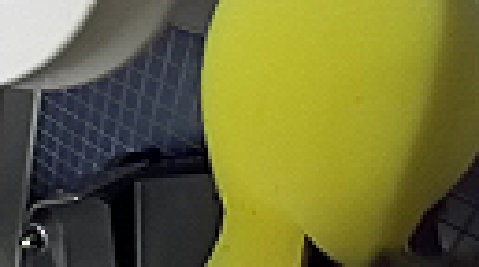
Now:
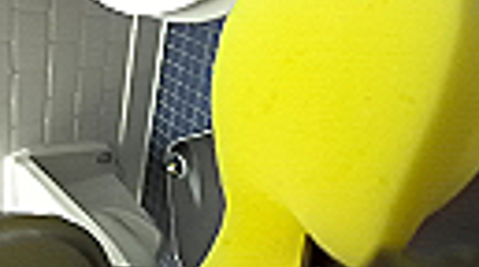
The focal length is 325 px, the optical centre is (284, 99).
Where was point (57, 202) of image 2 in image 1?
out of view
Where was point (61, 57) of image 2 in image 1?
out of view
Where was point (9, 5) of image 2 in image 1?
out of view
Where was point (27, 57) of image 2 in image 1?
out of view
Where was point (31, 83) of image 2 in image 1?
out of view
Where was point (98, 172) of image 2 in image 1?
out of view
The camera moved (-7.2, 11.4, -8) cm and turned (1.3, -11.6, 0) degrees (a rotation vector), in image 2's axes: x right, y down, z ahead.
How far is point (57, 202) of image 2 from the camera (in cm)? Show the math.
Same point in image 1: out of view, so can't triangulate
Depth by eye ~ 75.7 cm
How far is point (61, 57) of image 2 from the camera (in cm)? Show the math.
Same point in image 1: out of view, so can't triangulate
Depth by eye ~ 89.6 cm
